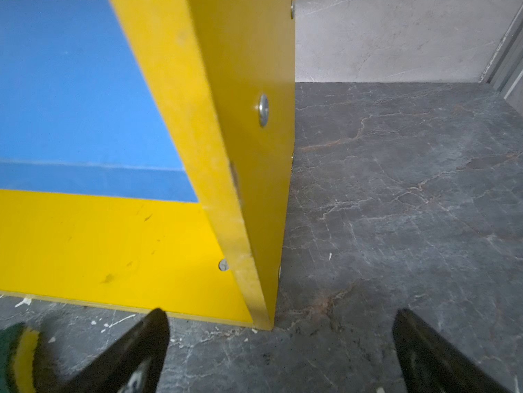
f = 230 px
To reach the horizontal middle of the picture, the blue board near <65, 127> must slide right.
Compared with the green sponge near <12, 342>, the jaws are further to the right in the image.
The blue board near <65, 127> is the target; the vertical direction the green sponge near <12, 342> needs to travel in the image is up.
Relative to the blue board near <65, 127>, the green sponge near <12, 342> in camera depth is farther.
